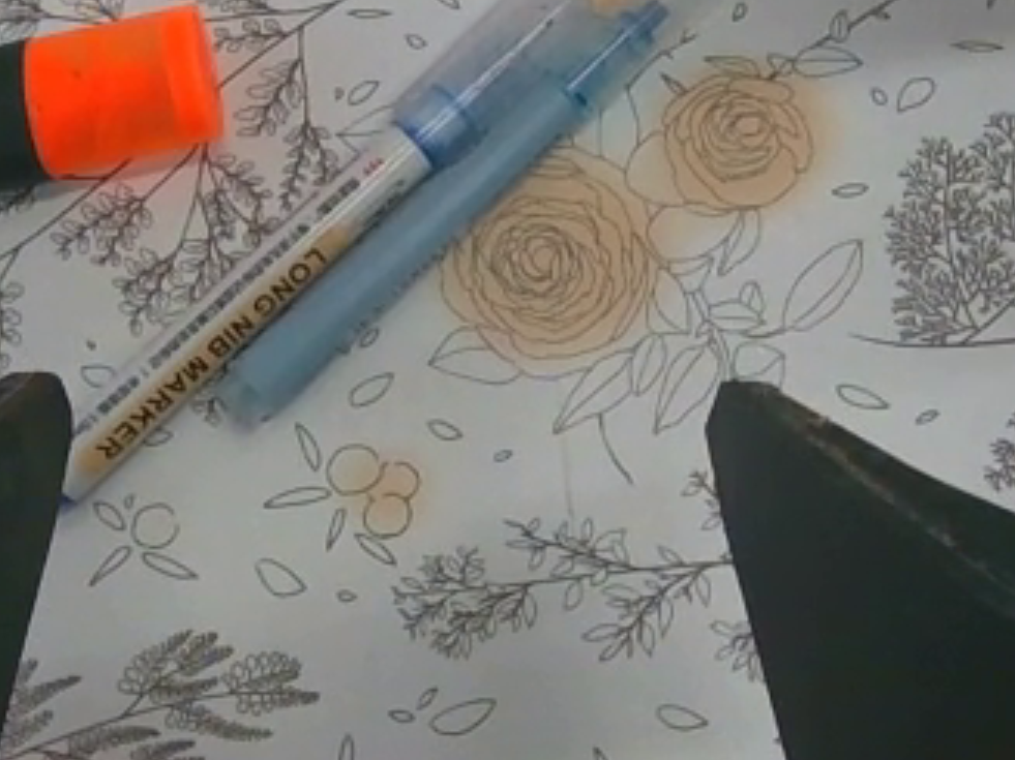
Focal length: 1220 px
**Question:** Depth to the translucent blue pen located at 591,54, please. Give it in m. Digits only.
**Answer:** 0.218

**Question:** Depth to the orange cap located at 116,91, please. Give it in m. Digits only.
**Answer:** 0.218

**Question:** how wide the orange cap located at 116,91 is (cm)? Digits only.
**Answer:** 2.4

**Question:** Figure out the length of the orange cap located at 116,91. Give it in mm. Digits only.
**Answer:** 34

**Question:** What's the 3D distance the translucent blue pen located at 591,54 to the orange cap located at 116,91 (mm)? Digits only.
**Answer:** 85

